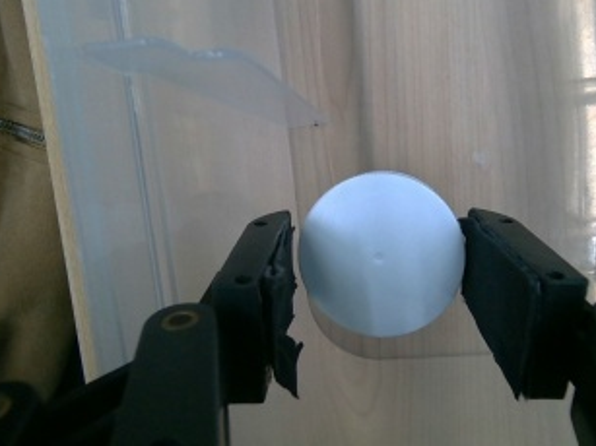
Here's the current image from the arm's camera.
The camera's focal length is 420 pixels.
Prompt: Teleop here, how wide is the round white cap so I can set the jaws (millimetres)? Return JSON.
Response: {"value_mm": 34}

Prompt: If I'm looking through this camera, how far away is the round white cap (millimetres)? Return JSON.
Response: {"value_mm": 85}

